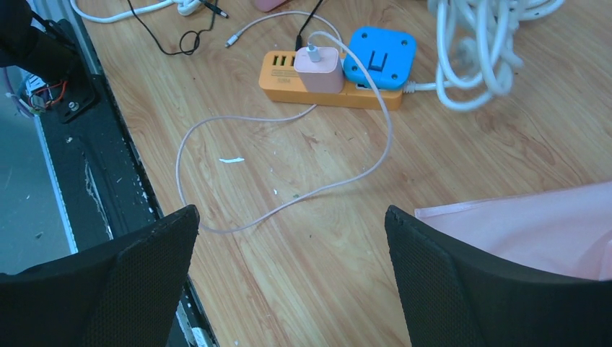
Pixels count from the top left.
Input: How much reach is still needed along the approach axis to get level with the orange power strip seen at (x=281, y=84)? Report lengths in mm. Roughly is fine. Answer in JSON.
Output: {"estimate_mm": 217}
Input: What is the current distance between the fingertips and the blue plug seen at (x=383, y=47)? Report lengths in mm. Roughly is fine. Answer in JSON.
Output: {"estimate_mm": 226}
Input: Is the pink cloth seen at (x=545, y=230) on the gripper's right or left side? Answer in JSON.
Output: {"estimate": "right"}
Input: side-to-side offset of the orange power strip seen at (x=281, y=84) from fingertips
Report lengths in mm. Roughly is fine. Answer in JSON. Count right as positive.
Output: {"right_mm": -19}
